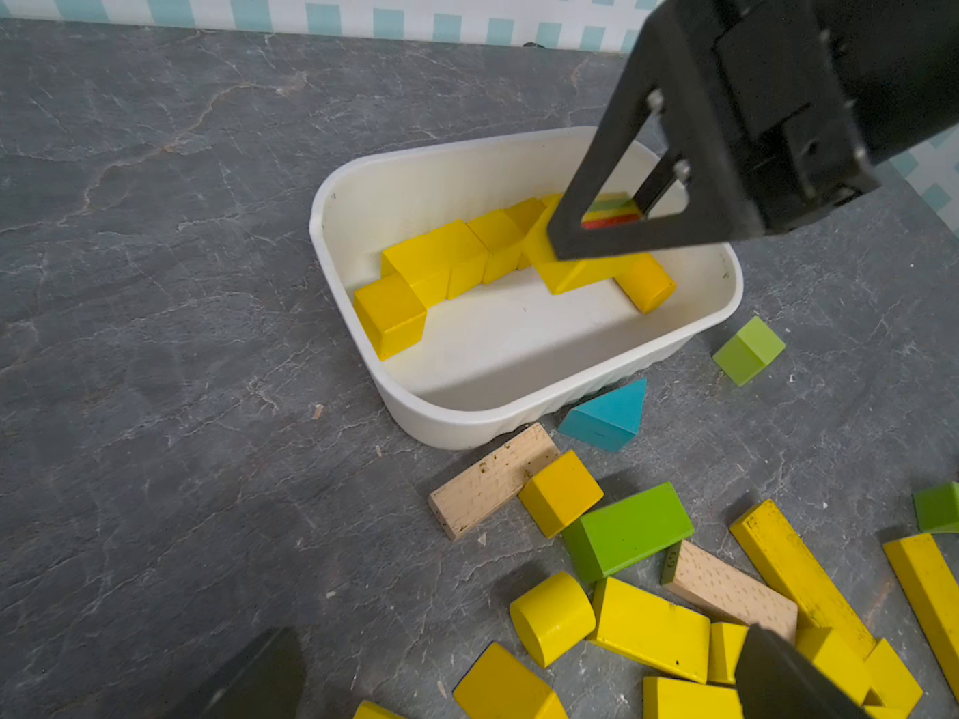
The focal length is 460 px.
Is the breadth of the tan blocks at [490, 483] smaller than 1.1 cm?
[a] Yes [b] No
[b] No
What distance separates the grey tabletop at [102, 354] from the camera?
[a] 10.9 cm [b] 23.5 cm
[b] 23.5 cm
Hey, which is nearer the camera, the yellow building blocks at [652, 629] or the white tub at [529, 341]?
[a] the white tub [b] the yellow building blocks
[b] the yellow building blocks
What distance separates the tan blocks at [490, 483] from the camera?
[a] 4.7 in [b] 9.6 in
[b] 9.6 in
